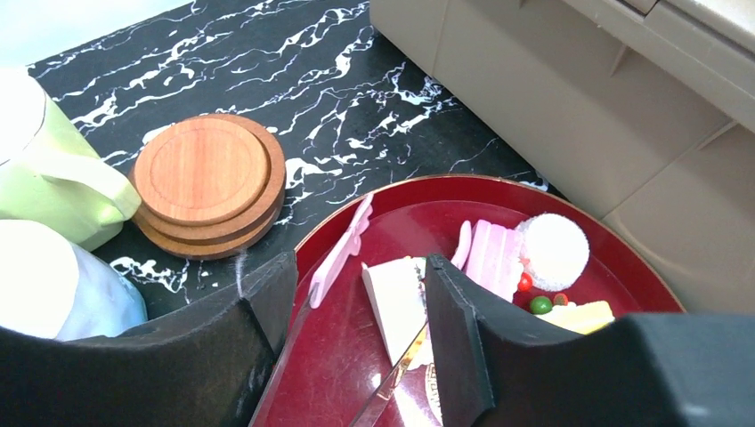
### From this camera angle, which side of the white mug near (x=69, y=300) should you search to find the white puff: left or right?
right

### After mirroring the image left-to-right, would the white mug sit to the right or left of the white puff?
right

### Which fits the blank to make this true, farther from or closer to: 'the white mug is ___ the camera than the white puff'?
closer to

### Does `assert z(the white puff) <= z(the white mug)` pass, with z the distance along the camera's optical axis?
no

